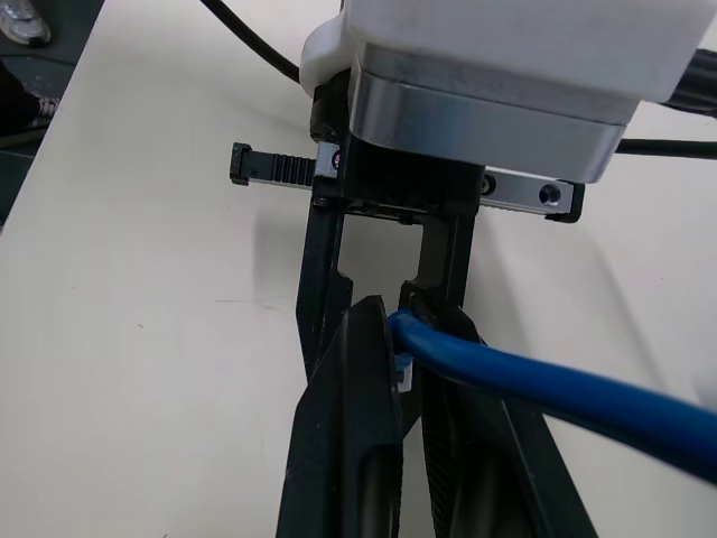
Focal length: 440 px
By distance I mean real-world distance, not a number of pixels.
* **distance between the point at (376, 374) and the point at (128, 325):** 124 millimetres.
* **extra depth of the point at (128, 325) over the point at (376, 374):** 91 millimetres.
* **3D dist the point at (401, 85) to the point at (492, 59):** 14 millimetres.
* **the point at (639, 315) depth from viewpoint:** 197 millimetres.
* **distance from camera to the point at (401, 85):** 69 millimetres.
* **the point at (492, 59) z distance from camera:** 63 millimetres.
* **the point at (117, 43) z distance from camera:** 219 millimetres.
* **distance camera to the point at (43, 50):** 1007 millimetres.
